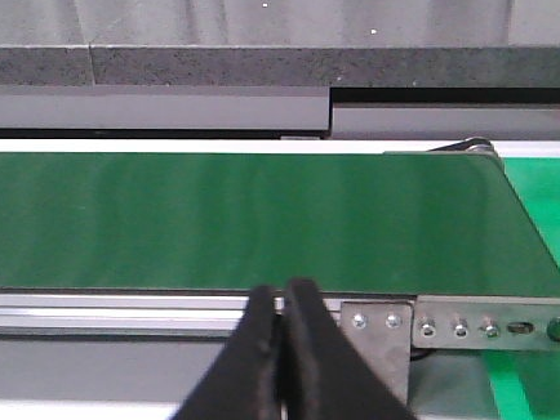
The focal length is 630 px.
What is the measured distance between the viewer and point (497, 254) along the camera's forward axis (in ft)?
1.084

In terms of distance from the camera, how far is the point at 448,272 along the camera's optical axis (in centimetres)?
31.8

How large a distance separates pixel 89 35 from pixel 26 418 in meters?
0.380

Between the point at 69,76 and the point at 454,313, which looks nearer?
the point at 454,313

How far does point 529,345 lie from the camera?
0.305m

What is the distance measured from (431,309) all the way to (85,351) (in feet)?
0.660

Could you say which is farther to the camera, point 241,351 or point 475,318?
point 475,318

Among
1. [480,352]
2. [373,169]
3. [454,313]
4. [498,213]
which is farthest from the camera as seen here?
[373,169]

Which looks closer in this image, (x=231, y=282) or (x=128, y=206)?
(x=231, y=282)

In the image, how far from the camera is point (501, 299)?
11.74 inches

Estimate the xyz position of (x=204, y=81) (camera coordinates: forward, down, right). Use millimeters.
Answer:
(580, -119, -70)

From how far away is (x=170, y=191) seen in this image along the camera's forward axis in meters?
0.391

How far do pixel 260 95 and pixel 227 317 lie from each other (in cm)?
33.3

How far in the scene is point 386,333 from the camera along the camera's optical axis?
0.309 meters

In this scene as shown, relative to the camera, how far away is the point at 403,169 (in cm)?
41.2

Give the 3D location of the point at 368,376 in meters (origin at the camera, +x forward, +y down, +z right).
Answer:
(0.083, 0.021, 0.011)

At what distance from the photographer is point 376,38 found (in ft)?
1.914

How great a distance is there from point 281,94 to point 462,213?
279 mm

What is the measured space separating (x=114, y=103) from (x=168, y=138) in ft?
0.203

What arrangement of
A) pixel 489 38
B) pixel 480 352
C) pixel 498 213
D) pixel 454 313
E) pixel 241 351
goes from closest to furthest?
pixel 241 351, pixel 454 313, pixel 480 352, pixel 498 213, pixel 489 38

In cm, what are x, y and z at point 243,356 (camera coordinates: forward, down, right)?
(8.8, 2.0, -0.5)

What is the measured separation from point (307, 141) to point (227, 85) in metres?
0.097

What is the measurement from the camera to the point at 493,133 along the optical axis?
61.2 cm
